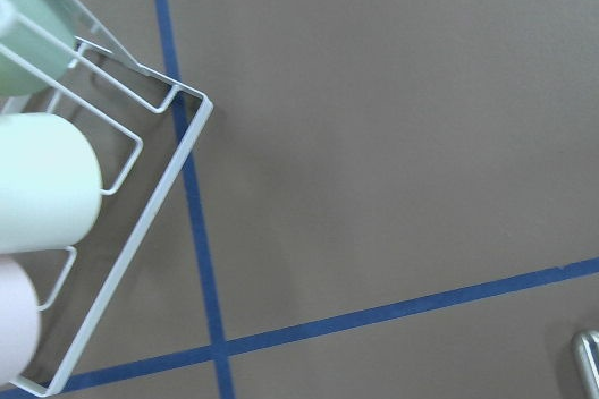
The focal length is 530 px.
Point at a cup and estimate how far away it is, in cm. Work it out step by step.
Position in the image: (51, 184)
Edge pixels: (51, 115), (51, 248)
Apparent size = 248 − 115 = 133 px
Real size ≈ 7.0 cm
Distance from the camera = focal length × real size / apparent size = 530 × 7.0 / 133 = 27.9 cm
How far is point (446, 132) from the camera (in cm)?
37.7
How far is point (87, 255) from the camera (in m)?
0.365
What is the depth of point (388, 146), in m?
0.376
